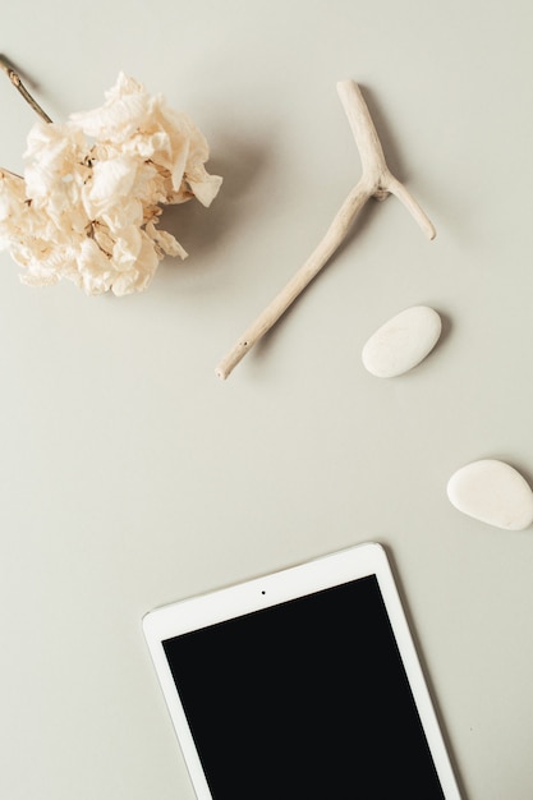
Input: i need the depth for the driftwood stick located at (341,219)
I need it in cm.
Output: About 69.2 centimeters.
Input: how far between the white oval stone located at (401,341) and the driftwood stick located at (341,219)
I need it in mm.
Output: About 91 millimeters.
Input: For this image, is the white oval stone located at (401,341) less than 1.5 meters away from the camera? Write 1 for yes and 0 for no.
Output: 1
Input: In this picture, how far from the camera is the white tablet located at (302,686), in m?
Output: About 0.712 meters.
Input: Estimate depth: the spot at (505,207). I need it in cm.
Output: About 71.5 centimeters.
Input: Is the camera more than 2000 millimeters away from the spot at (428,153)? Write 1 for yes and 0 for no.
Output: 0
